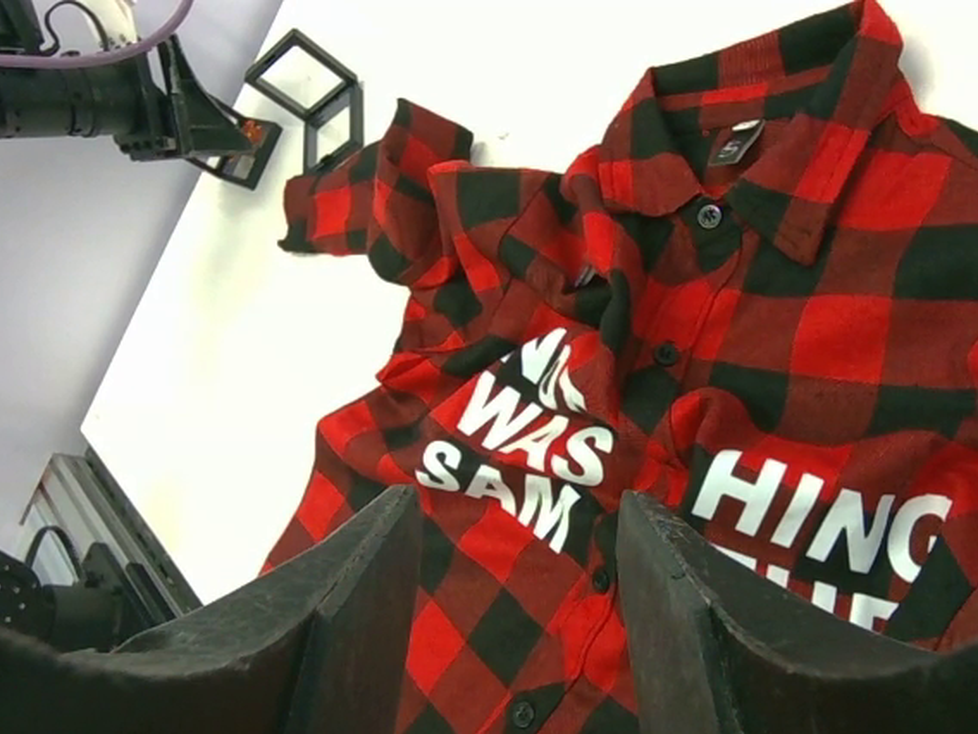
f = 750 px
Q: What's the spacing between the jaw tips and the button at (524,714)?
A: 16.6 centimeters
B: 6.5 centimeters
C: 10.4 centimeters
D: 26.4 centimeters
A: D
